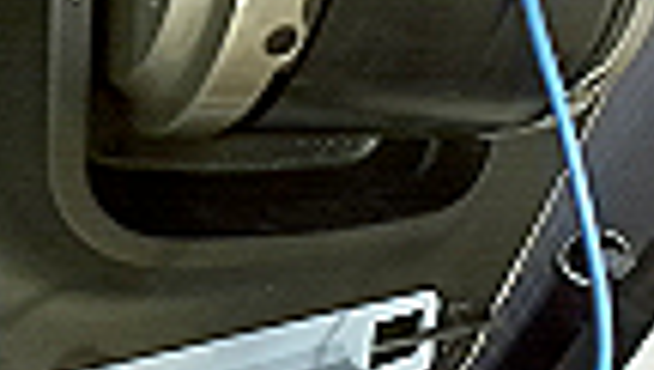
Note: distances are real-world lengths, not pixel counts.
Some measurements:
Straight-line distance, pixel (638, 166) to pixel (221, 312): 1280 millimetres.
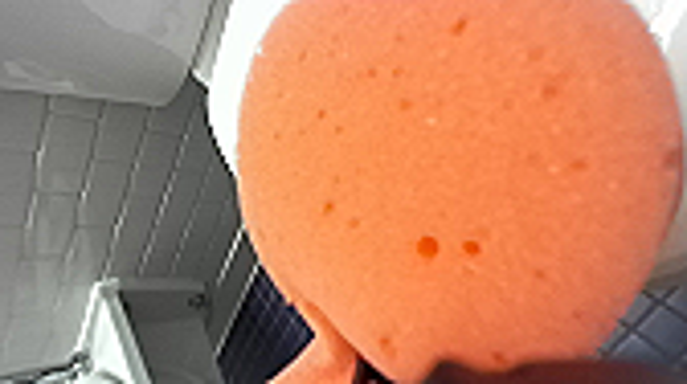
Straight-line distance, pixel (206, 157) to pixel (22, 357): 630 millimetres.
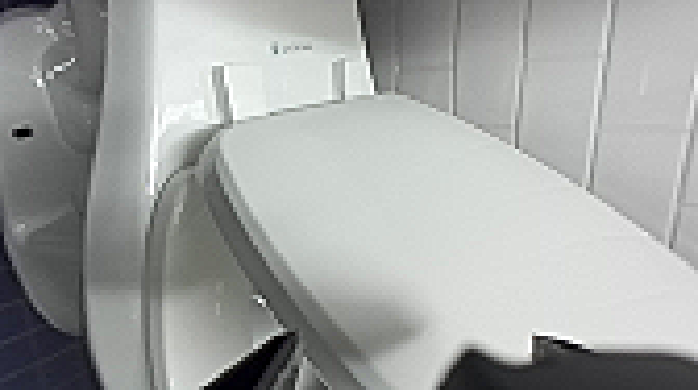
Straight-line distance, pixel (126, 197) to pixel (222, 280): 81 millimetres.
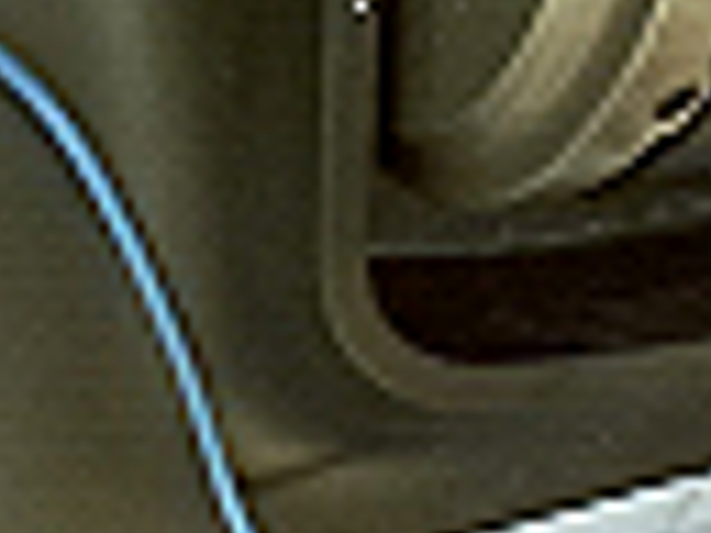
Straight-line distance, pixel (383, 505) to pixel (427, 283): 58 millimetres.
